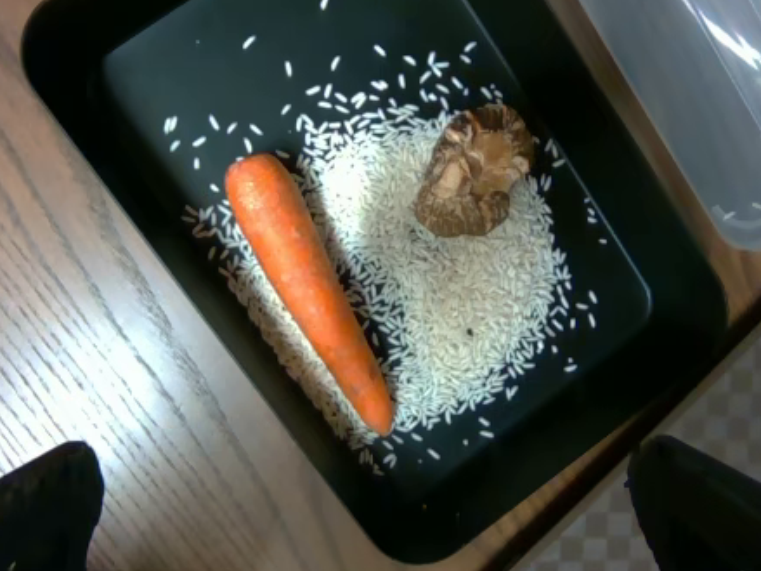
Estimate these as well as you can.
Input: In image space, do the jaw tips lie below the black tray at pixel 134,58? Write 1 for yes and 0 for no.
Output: 1.
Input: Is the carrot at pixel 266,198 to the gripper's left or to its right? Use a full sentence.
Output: The carrot at pixel 266,198 lies to the gripper's left.
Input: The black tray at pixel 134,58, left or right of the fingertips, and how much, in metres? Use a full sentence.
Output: In the left-right direction, the black tray at pixel 134,58 is displaced from the claw by 0.10 metres left.
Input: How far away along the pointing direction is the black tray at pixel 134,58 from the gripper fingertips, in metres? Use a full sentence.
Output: The remaining forward travel before the fingers are even with the black tray at pixel 134,58 is 0.19 metres.
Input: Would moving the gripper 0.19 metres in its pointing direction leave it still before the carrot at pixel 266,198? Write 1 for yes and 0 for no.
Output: 0
